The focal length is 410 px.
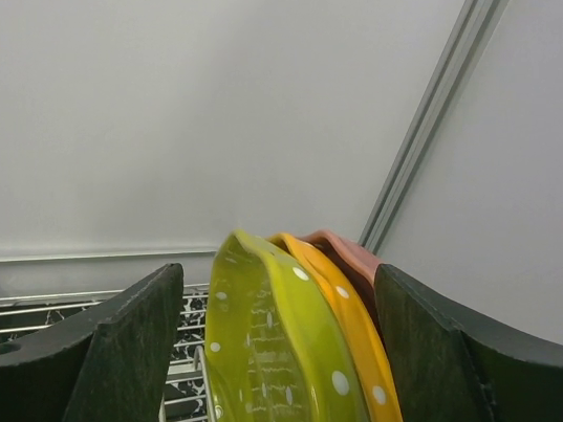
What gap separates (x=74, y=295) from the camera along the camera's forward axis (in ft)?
1.77

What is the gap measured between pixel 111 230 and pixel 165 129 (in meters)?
0.15

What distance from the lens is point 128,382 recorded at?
0.10 m

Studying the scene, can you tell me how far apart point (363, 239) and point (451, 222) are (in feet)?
0.55

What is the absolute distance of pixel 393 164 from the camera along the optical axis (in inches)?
22.23

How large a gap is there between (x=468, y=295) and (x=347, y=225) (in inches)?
8.15

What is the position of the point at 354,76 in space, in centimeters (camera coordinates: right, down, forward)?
(8.3, -15.2, 46.9)

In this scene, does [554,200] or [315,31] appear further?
[315,31]

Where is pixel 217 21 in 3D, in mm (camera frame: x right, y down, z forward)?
(-60, -179, 391)

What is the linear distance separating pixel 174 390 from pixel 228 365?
26.9 cm

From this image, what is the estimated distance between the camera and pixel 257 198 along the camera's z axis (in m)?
0.54

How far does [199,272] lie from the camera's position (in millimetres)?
591

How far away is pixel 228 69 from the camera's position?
0.42 meters

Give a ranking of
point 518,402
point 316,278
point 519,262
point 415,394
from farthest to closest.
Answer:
point 519,262, point 316,278, point 415,394, point 518,402

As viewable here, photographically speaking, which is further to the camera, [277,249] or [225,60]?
[225,60]

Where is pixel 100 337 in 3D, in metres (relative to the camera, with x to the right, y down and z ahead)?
(-0.037, 0.026, 0.083)

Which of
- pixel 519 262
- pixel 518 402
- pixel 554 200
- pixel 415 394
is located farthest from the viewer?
pixel 519 262

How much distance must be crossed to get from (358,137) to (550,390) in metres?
0.49

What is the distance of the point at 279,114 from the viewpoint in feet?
1.55

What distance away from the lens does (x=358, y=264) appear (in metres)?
0.19

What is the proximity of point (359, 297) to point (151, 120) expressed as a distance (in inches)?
13.16

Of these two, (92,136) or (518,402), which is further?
(92,136)

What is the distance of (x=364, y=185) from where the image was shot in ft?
1.91
